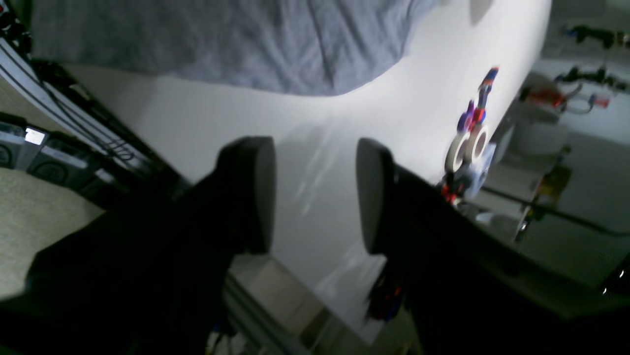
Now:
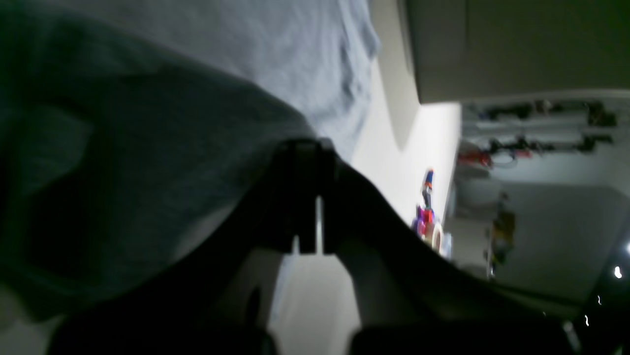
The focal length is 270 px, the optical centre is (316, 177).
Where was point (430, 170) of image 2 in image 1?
[495, 68]
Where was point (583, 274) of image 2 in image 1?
[623, 243]
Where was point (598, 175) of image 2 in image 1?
out of view
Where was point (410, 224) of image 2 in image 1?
[460, 116]
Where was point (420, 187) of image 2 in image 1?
[479, 82]
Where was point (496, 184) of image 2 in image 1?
[562, 133]
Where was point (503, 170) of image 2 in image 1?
[575, 116]
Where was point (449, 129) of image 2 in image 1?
[529, 39]
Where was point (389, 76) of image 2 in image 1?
out of view
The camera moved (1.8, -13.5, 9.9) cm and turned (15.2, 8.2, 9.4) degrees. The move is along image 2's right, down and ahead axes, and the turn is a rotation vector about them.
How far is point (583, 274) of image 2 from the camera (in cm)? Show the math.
Match in image 1: (623, 243)
Lens distortion: too large to triangulate
Depth ≈ 353.8 cm
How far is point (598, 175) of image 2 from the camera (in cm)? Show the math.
Match in image 1: out of view, so can't triangulate
Depth ≈ 316.6 cm
